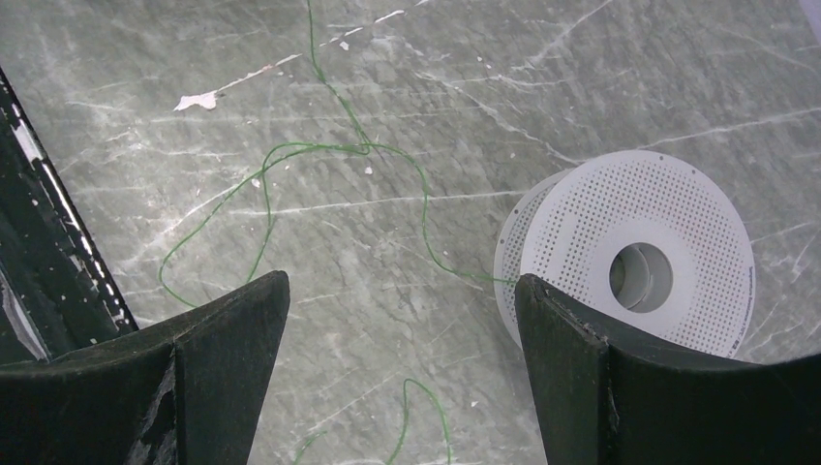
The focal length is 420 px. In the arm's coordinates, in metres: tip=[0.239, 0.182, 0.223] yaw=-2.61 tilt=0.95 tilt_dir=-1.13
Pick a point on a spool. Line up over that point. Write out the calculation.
Spool: pixel (625, 232)
Where the gripper would land: (381, 271)
Error right in the image: about 0.186 m
Error up in the image: about 0.031 m
Image right, in the arm's axes = (cos(yaw), sin(yaw)) = (cos(-2.61), sin(-2.61)) = (-0.862, -0.507)
Image up, in the arm's axes = (-sin(yaw), cos(yaw)) = (0.507, -0.862)
Move = error right * image right + error up * image up = 0.186 * (-0.862, -0.507) + 0.031 * (0.507, -0.862) = (-0.145, -0.121) m
Goal = tip + move = (0.239, 0.182) + (-0.145, -0.121) = (0.094, 0.061) m
Length of the move = sqrt((-0.145)^2 + (-0.121)^2) = 0.189 m
Already lined up (within 0.02 m)? 0.189 >= 0.02, so no
